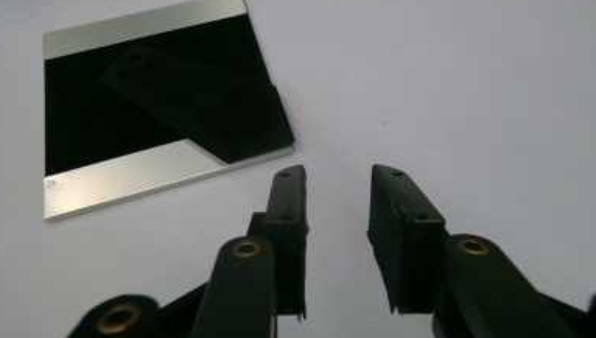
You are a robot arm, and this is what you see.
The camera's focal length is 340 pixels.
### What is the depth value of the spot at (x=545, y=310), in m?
Roughly 0.052 m.

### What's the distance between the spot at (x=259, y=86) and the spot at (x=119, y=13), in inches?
About 5.7 in.

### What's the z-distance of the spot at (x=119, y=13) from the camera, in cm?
28.3 cm.

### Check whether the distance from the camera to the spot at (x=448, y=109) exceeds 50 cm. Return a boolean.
false

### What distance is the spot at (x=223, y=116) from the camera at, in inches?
It's roughly 9.2 in from the lens.

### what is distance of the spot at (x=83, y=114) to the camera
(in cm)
Close to 24.2 cm.

